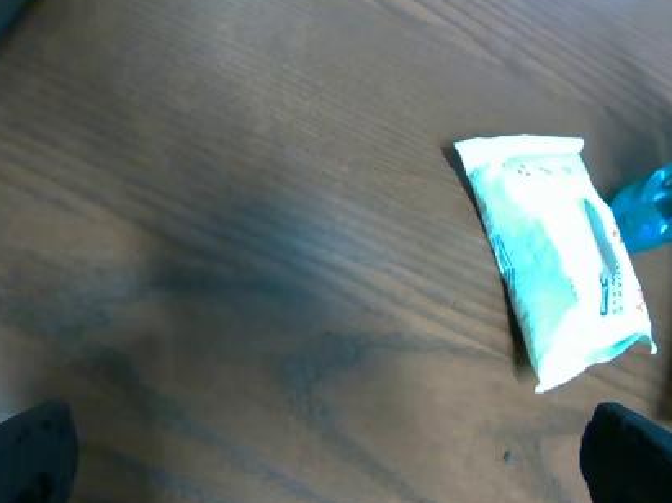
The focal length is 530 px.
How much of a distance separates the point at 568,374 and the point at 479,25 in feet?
0.691

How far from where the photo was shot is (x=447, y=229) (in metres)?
0.259

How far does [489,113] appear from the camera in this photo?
298 millimetres

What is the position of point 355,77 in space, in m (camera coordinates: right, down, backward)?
(0.010, -0.088, -0.268)

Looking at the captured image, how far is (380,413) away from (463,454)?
4.2 cm

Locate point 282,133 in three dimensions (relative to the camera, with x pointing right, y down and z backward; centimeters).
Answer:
(-2.4, -5.4, -23.9)

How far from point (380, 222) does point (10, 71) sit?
0.162 metres

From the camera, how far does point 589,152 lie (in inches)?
12.66

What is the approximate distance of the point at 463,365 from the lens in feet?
0.782

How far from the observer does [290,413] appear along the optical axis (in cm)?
20.1

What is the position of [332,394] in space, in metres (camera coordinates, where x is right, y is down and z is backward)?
(-0.001, 0.056, -0.210)

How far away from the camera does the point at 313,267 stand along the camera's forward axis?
22.4cm

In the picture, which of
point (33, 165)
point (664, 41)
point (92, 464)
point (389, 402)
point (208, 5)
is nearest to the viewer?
point (92, 464)

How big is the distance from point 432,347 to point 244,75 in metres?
0.149

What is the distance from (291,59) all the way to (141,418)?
174mm

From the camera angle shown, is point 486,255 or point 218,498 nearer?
point 218,498

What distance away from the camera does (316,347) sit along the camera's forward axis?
21.3 cm

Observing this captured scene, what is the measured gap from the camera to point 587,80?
0.346m

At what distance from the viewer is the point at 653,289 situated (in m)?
0.305

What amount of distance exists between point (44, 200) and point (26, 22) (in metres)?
0.077

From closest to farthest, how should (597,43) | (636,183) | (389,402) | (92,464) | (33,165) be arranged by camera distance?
(92,464) → (33,165) → (389,402) → (636,183) → (597,43)

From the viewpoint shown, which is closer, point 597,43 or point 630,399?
point 630,399
